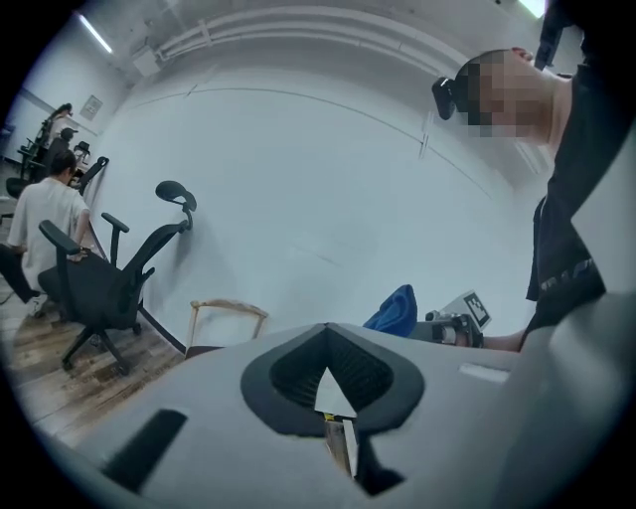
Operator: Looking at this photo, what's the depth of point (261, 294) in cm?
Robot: 78.2 centimeters or so.
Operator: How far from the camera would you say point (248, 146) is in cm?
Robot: About 82.0 centimeters.
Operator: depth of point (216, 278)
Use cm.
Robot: About 78.5 centimeters from the camera.
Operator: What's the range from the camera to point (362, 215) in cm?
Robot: Somewhere near 79.9 centimeters.
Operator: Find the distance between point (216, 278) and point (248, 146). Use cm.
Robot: roughly 87.8 centimeters
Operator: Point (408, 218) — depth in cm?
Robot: I'd estimate 79.9 centimeters.
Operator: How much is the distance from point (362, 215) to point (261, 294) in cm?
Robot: 70.9 centimeters
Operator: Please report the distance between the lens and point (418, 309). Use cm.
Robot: 77.7 centimeters from the camera.
